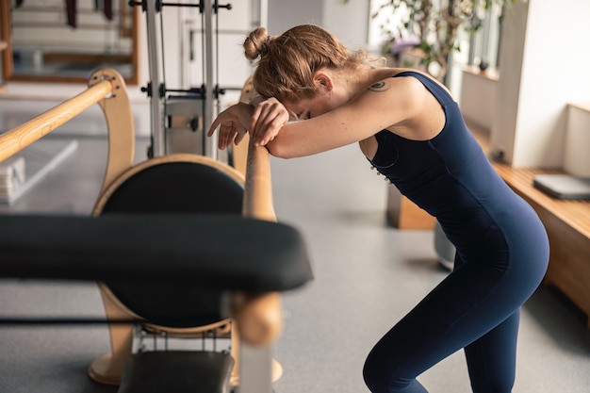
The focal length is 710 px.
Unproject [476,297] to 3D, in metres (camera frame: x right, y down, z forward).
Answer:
(0.41, 0.23, 1.59)

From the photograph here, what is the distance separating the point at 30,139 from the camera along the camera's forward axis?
5.71 ft

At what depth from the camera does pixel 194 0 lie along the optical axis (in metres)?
8.04

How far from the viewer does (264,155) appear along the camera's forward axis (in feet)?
4.36

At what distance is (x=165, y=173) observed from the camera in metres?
2.40

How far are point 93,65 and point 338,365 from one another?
8.67m

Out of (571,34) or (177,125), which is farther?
(571,34)

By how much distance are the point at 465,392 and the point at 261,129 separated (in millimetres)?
1643

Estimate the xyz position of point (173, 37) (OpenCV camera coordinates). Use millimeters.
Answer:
(-1379, -1814, 8039)

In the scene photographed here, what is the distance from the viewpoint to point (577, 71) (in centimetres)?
427

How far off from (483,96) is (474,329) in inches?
196

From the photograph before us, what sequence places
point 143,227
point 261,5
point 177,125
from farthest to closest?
point 261,5 > point 177,125 > point 143,227

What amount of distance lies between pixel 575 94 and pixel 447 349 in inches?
125

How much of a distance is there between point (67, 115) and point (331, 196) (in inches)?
135

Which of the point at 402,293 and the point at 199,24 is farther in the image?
the point at 199,24

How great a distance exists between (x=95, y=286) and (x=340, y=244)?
4.90 ft

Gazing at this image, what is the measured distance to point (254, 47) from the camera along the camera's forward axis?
156 cm

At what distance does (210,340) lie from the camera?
9.70 ft

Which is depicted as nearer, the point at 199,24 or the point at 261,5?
the point at 261,5

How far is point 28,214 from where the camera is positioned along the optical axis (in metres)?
0.74

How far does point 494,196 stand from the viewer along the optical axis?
1618mm

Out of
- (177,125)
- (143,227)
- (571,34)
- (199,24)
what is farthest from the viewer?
(199,24)

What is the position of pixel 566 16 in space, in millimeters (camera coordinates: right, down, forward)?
(1608, -1065, 4176)
